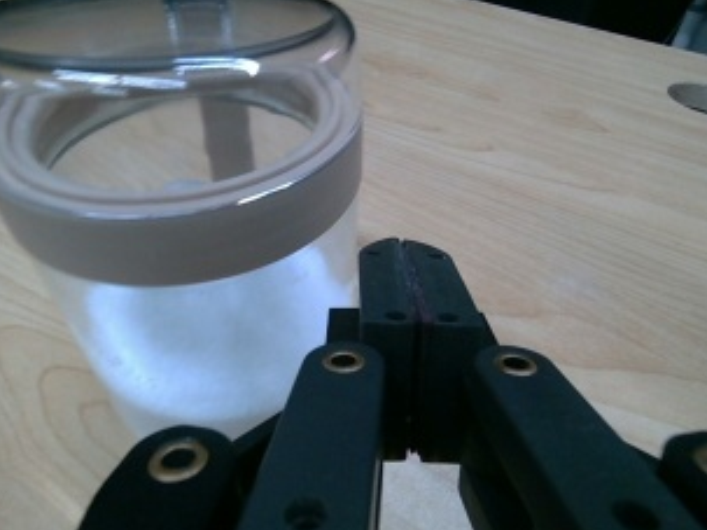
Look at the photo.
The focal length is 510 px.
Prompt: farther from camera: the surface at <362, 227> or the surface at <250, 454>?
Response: The surface at <362, 227> is further.

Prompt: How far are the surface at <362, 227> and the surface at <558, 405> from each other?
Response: Straight line: 166 mm.

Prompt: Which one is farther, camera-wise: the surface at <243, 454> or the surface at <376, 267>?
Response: The surface at <376, 267>, by depth.

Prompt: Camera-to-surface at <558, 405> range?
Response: Close to 64 mm.

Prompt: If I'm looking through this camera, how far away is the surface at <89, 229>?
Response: Around 84 mm.

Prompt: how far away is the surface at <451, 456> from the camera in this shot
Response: It's about 83 mm away.

